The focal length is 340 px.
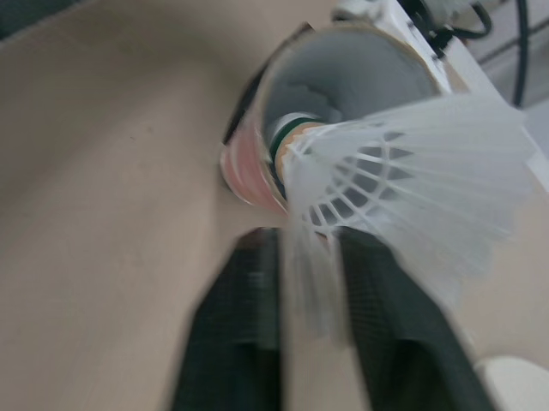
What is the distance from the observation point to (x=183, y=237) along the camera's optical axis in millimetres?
212

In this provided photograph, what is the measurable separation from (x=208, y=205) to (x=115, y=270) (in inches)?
2.77

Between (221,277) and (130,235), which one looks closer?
(221,277)

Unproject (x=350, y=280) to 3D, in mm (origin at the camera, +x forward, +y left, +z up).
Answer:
(77, -17, -17)

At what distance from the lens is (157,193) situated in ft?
0.691

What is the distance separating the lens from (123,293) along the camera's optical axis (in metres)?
0.185

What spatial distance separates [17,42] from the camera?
0.190 metres

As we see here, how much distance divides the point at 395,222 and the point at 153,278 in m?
0.142

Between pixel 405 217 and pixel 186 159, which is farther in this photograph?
pixel 186 159

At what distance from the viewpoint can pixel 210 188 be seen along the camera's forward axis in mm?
232

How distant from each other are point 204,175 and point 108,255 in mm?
80

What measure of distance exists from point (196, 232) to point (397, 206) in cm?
13.9

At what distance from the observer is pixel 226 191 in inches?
9.38

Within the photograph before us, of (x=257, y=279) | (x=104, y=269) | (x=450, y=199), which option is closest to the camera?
(x=257, y=279)

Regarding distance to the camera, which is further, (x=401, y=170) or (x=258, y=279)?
(x=401, y=170)

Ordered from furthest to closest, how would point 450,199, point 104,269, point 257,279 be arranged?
point 104,269
point 450,199
point 257,279

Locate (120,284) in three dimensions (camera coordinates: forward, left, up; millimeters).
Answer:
(185, 85, -43)

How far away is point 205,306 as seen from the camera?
6.4cm

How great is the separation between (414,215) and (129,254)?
15.4 cm

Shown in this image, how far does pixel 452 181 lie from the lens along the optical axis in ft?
0.377

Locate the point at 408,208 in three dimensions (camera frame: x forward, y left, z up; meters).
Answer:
(0.117, -0.046, -0.001)

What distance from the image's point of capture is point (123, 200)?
198mm
